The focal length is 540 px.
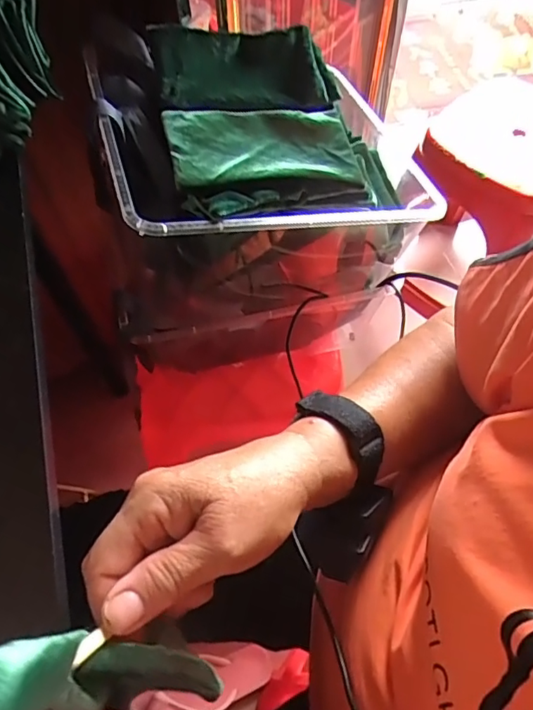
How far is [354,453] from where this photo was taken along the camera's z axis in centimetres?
30.1

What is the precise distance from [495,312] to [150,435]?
48.6cm

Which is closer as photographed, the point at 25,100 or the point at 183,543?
the point at 183,543

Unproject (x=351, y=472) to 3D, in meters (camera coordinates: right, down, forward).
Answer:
(0.048, 0.066, 0.300)

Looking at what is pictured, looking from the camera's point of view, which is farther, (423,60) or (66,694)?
(423,60)

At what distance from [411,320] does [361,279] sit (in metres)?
0.62

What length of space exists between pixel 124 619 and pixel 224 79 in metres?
0.48

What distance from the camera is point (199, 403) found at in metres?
0.66

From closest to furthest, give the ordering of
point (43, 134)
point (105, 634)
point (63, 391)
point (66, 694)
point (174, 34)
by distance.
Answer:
point (66, 694), point (105, 634), point (174, 34), point (43, 134), point (63, 391)

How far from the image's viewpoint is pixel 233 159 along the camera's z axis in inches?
17.51

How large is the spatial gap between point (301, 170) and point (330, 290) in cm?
14.4

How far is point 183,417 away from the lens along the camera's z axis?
0.66 metres

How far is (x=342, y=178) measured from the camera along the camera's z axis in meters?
0.47

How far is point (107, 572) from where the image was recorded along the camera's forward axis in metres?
0.24

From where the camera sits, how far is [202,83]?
51.2 cm

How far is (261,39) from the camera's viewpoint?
535 mm

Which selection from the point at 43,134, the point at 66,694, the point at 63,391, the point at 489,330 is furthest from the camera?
the point at 63,391

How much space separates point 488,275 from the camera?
0.33m

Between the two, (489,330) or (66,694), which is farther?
(489,330)

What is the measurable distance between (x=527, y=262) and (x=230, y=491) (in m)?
0.20

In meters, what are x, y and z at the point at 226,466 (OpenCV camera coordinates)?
(-0.020, 0.055, 0.265)

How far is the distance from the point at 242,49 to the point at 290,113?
110 millimetres

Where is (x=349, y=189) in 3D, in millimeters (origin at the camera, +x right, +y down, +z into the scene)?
(74, -148, 480)
